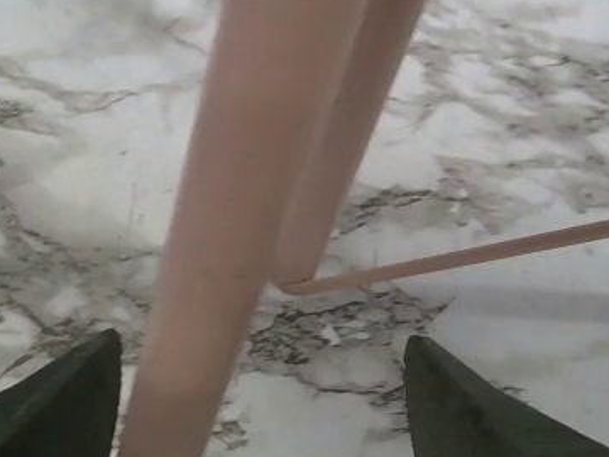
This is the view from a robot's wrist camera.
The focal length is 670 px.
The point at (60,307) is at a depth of 27.4 cm.
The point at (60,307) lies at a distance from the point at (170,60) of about 13.2 cm.
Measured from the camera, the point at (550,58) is 35.5 cm away.
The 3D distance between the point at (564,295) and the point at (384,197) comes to 9.3 cm.
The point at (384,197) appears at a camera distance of 31.2 cm.
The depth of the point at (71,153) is 30.3 cm.
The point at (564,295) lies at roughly 30.2 cm from the camera.
